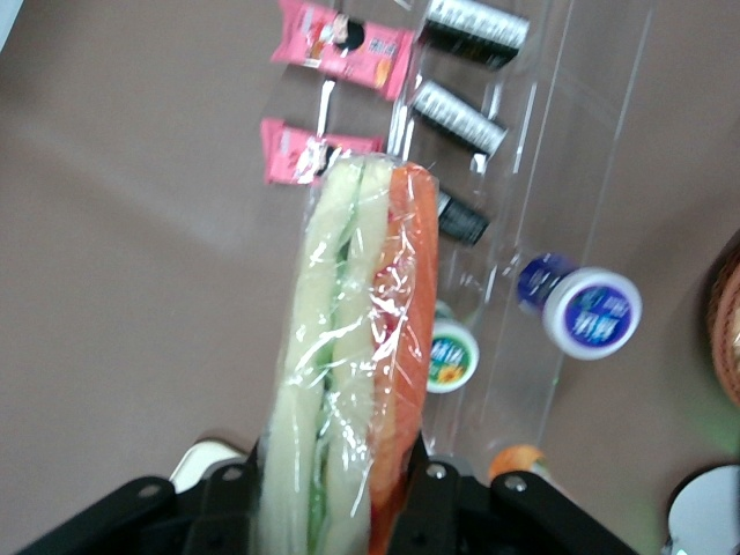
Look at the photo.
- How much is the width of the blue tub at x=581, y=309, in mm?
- 57 mm.
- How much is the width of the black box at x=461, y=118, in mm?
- 24 mm.
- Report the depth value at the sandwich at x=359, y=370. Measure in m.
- 0.131 m.
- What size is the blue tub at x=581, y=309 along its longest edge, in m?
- 0.089 m.
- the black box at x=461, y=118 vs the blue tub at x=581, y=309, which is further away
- The black box.
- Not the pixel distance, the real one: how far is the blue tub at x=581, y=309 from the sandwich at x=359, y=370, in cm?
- 19.9 cm.
